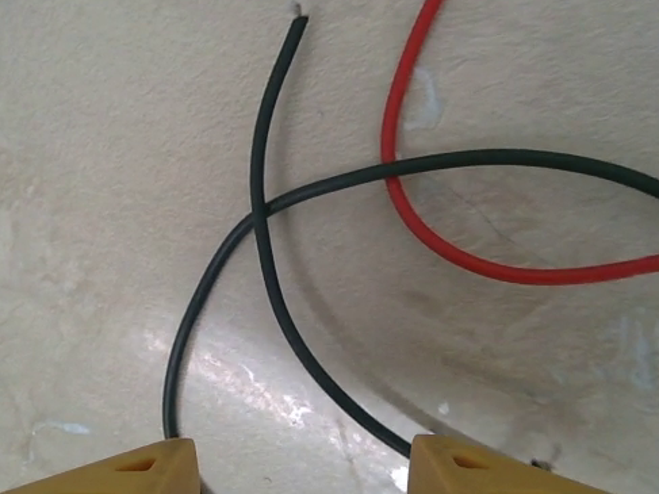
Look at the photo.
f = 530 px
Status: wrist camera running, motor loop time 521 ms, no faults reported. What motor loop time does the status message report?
The status message reports a motor loop time of 521 ms.

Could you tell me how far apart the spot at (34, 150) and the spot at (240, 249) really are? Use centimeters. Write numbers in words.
seven centimetres

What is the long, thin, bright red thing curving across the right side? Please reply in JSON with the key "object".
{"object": "cable"}

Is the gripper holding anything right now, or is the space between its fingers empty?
It doesn't appear to be gripping anything, though dark cables pass right by its yellow fingers.

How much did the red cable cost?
Can't tell from the photo.

